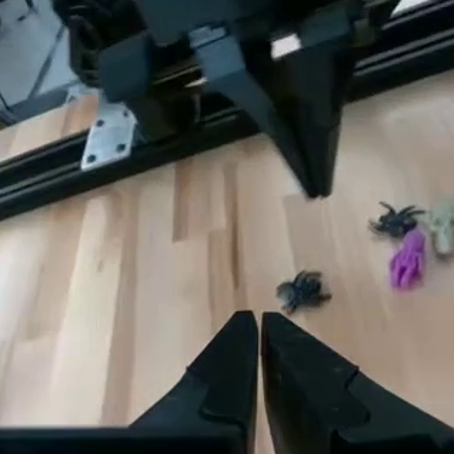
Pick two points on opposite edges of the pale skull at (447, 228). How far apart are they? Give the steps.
Physical span: about 3.1 cm
Opposite edges: (447, 200), (447, 254)
Span in the image = 254 - 200 = 54 px
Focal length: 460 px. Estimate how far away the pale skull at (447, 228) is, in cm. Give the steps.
Depth = focal length * physical span / span in the image = 460 * 3.1 / 54 = 26.4 cm
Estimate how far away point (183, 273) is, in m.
0.324
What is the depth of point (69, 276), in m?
0.366
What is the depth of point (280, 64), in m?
0.213
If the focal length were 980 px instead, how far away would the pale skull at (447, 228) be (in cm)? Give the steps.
Depth = focal length * physical span / span in the image = 980 * 3.1 / 54 = 56.3 cm
